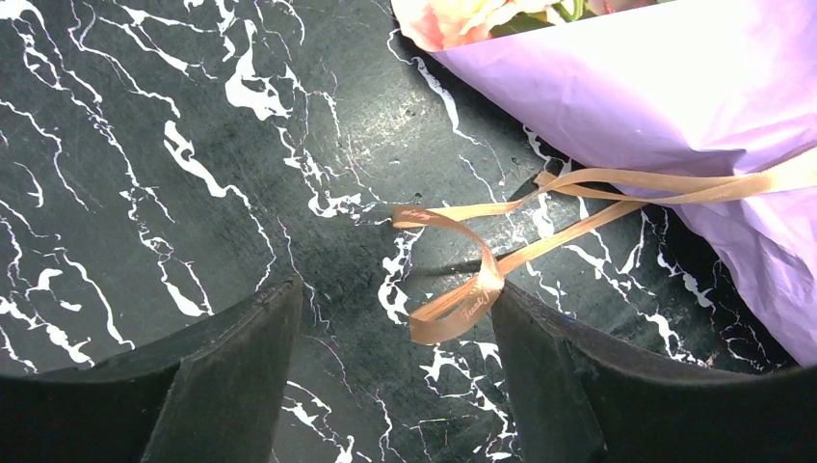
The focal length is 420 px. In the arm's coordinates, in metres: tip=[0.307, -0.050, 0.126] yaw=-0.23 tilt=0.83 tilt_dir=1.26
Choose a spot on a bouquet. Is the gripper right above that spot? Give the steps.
Bouquet: pixel (665, 91)
Spot straight below the gripper: (380, 254)
Gap right in the image ≈ 0.121 m
Gap up in the image ≈ 0.080 m
Image right, in the arm's axes = (cos(yaw), sin(yaw)) = (cos(-0.23), sin(-0.23)) = (0.974, -0.228)
Image up, in the arm's axes = (-sin(yaw), cos(yaw)) = (0.228, 0.974)
Move = gap right × image right + gap up × image up = 0.121 × (0.974, -0.228) + 0.080 × (0.228, 0.974) = (0.136, 0.050) m
Goal = tip + move = (0.307, -0.050) + (0.136, 0.050) = (0.443, 0.000) m
Distance to move = √(0.136² + 0.050²) = 0.145 m
Lined up (within 0.02 m)? 0.145 ≥ 0.02, so no
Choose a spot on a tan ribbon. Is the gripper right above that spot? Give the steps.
Tan ribbon: pixel (792, 176)
Spot straight below the gripper: (380, 254)
Gap right in the image ≈ 0.177 m
Gap up in the image ≈ 0.042 m
Image right, in the arm's axes = (cos(yaw), sin(yaw)) = (cos(-0.23), sin(-0.23)) = (0.974, -0.228)
Image up, in the arm's axes = (-sin(yaw), cos(yaw)) = (0.228, 0.974)
Move = gap right × image right + gap up × image up = 0.177 × (0.974, -0.228) + 0.042 × (0.228, 0.974) = (0.182, 0.001) m
Goal = tip + move = (0.307, -0.050) + (0.182, 0.001) = (0.489, -0.049) m
Distance to move = √(0.182² + 0.001²) = 0.182 m
Lined up (within 0.02 m)? 0.182 ≥ 0.02, so no
